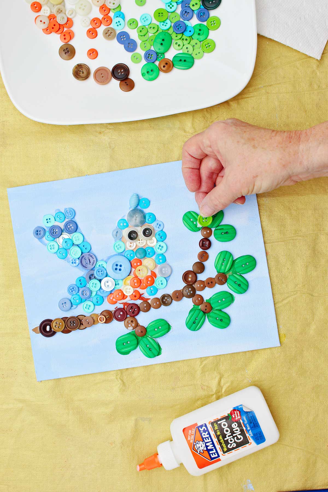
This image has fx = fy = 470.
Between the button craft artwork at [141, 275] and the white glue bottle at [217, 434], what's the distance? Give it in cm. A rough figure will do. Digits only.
17

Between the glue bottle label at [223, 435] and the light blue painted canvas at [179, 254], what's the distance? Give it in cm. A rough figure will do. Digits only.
18

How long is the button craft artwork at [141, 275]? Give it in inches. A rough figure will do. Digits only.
9

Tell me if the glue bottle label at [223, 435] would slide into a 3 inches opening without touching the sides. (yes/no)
Yes.

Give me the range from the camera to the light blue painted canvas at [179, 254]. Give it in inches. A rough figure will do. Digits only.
19

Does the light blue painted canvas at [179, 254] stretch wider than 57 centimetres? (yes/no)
No.

